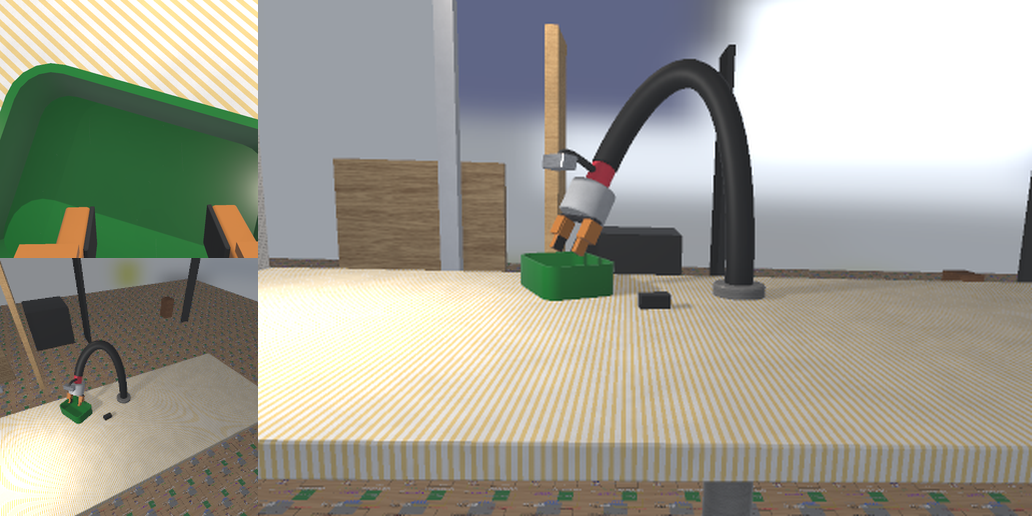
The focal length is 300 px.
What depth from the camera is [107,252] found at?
0.190 meters

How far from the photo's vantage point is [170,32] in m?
0.213

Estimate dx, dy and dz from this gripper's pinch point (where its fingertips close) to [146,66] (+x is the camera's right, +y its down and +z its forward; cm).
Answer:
(0.3, -8.7, 7.7)

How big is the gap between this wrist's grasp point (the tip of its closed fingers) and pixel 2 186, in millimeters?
89

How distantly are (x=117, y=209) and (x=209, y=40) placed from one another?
0.133m

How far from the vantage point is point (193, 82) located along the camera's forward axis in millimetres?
209

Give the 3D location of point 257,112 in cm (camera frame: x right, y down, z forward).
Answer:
(8.8, -1.1, 20.7)

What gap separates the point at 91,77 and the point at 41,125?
66 mm

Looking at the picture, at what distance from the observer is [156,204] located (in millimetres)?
195

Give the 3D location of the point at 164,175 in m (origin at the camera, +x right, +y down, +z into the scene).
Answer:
(0.024, 0.031, 0.197)

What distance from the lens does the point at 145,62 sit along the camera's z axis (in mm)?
210

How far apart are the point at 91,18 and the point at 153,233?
0.154 m

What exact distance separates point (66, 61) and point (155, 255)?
0.471ft

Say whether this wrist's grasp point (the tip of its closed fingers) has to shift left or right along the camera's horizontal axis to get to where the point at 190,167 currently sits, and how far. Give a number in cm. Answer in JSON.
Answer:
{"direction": "right", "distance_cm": 3.1}

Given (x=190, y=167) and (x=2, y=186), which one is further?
(x=190, y=167)

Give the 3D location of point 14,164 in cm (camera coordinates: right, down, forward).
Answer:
(-6.9, 2.1, 17.6)

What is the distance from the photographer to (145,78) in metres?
0.209

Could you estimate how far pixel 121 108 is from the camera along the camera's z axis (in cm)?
19.8

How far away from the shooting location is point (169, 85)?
20.8cm

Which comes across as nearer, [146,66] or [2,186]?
[2,186]

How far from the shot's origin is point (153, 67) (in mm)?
210

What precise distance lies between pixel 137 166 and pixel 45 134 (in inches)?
2.57

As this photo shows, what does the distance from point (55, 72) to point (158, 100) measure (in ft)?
0.180
